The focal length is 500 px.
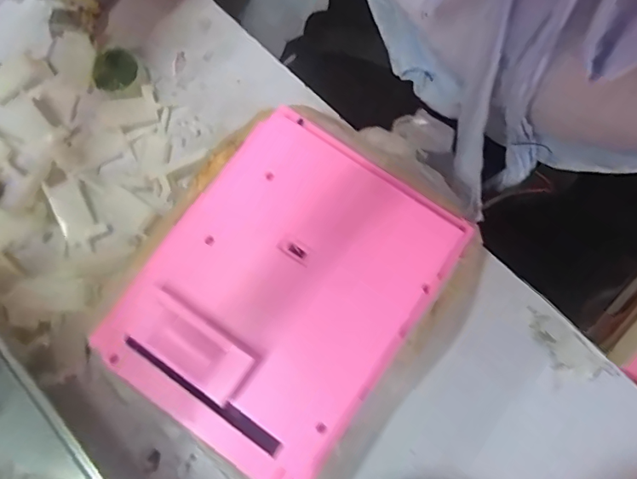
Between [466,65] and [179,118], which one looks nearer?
[466,65]

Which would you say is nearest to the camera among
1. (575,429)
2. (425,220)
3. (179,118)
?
(425,220)

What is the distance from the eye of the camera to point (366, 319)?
24.1 centimetres

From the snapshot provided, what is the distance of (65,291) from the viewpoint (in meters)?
0.299

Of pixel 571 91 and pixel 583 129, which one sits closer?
pixel 571 91

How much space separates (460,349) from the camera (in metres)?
0.294

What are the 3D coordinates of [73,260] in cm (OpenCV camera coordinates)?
(-14.4, 1.2, 30.7)

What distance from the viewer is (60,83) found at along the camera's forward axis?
0.342m

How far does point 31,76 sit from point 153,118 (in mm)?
87

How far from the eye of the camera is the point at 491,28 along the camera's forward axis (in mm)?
232

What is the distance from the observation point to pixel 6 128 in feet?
1.092

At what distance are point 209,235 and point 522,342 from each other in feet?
0.629

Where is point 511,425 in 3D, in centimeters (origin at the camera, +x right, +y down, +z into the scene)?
(11.0, 10.5, 28.2)

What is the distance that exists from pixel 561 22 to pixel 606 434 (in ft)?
0.738

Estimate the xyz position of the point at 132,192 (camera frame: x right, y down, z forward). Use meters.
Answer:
(-0.116, -0.030, 0.320)

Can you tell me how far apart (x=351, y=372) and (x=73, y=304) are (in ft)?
0.557

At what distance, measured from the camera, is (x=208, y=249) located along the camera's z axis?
0.253 meters

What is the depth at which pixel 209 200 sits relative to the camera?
10.37 inches

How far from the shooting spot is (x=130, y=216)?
0.316 m

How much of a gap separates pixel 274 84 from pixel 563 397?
0.874ft

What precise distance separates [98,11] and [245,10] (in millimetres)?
572

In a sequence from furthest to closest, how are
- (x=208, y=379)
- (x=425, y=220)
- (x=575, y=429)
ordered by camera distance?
(x=575, y=429) → (x=425, y=220) → (x=208, y=379)

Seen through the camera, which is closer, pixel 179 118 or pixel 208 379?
pixel 208 379
